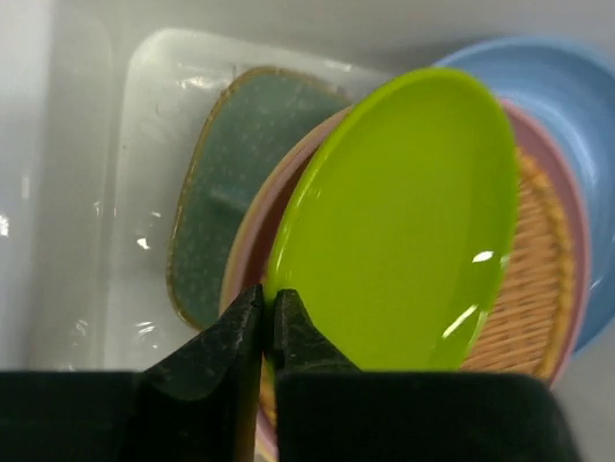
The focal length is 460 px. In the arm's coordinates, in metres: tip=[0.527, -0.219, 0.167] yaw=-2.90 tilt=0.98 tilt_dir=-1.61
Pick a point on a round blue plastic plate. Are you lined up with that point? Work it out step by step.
Round blue plastic plate: at (558, 81)
Going straight down, the gripper lands at: (222, 288)
Error right in the image ~ 0.168 m
Error up in the image ~ 0.106 m
Image right, in the arm's axes = (cos(yaw), sin(yaw)) = (cos(-2.90), sin(-2.90)) = (-0.971, -0.239)
Image up, in the arm's axes = (-sin(yaw), cos(yaw)) = (0.239, -0.971)
Move = error right * image right + error up * image up = 0.168 * (-0.971, -0.239) + 0.106 * (0.239, -0.971) = (-0.138, -0.143) m
Target = tip + move = (0.527, -0.219) + (-0.138, -0.143) = (0.389, -0.362) m
Length of the move = sqrt((-0.138)**2 + (-0.143)**2) = 0.199 m
Lined up (within 0.02 m)? 0.199 >= 0.02, so no
